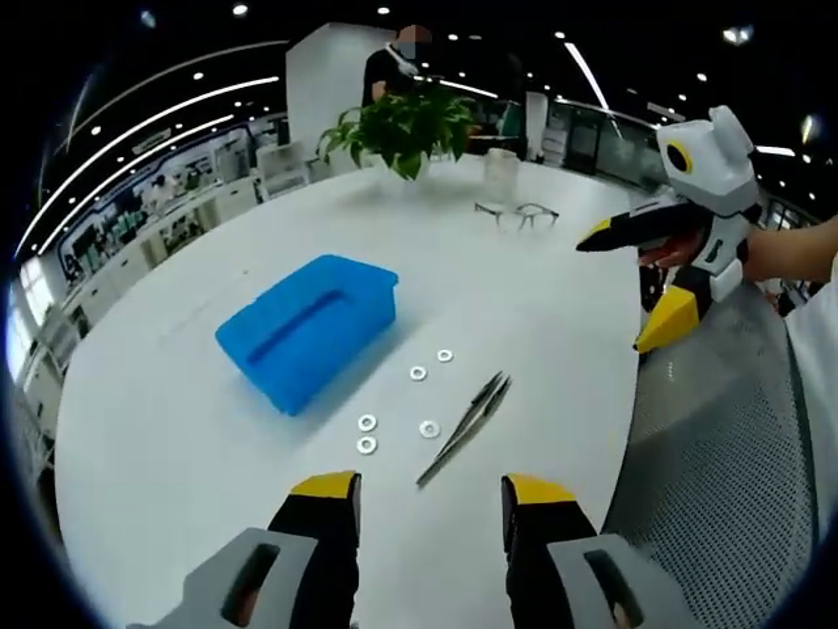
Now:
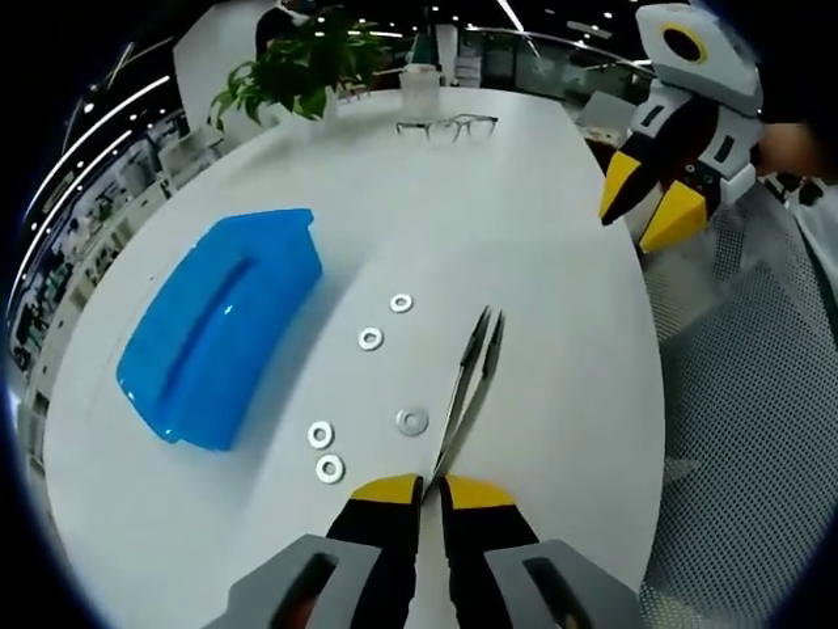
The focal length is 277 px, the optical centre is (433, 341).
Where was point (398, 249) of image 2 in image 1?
[452, 317]
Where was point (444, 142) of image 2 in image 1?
[511, 228]
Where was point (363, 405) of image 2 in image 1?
[401, 412]
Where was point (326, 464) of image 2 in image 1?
[365, 441]
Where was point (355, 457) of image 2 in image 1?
[386, 442]
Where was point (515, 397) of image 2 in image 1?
[502, 433]
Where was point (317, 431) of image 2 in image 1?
[365, 420]
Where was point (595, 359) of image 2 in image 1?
[570, 423]
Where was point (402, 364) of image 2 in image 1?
[434, 394]
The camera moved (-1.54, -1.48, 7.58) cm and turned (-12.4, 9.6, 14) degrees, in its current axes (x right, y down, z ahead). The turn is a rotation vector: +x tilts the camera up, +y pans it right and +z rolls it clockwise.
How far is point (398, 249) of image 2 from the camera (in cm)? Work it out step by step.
Same point in image 1: (452, 317)
Lens distortion: small
Corrected for the turn = (452, 317) rotated by (12.4, -9.6, -14) degrees = (391, 256)
Shift in x = 391 - 398 = -7 px, too small to triangulate
Depth by eye ≈ 20.9 cm
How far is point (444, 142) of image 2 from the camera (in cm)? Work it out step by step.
Same point in image 1: (511, 228)
Lens distortion: too large to triangulate
Depth by eye ≈ 36.3 cm
